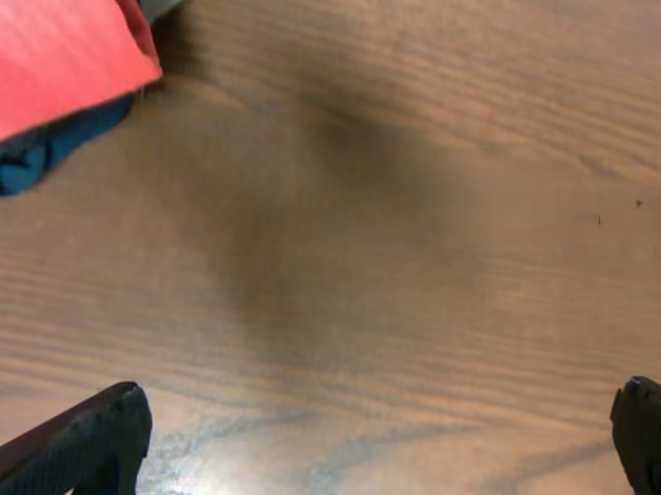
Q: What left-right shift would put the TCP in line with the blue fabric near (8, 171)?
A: 19.5 cm left
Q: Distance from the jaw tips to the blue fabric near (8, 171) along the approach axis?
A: approx. 17.1 cm
